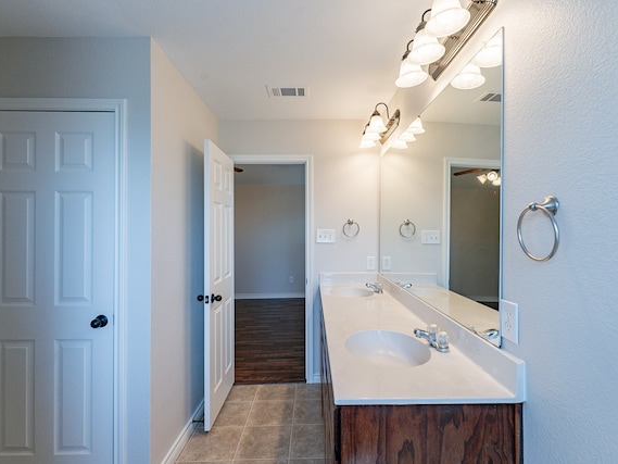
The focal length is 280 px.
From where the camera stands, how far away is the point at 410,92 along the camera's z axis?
1870 millimetres

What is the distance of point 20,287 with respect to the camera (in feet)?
4.84

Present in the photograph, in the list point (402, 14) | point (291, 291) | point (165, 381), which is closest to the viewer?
point (402, 14)

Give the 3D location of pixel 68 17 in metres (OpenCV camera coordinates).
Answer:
(-1.17, -1.04, 1.37)

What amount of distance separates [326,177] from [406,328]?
156 centimetres

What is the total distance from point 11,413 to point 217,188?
170cm

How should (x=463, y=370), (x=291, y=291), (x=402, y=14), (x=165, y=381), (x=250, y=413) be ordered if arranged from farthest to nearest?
(x=291, y=291) > (x=250, y=413) > (x=165, y=381) > (x=402, y=14) > (x=463, y=370)

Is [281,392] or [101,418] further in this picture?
[281,392]

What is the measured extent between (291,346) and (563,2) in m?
3.45

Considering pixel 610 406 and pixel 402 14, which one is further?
pixel 402 14

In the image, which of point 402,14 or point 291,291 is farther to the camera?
point 291,291

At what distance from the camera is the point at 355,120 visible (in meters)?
2.63

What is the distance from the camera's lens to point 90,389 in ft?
4.88

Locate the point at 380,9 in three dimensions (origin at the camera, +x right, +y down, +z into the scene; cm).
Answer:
(34, -104, 133)

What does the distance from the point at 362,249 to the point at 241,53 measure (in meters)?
1.78

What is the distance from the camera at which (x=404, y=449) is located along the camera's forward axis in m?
0.89

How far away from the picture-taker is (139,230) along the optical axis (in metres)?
1.50

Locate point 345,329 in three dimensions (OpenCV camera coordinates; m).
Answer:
(0.19, 0.51, 1.47)

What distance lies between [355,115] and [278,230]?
3.59m

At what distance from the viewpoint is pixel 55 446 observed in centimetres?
148

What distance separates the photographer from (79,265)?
1.49 m

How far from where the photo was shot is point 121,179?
1.49 meters

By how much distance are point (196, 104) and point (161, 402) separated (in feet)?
6.60
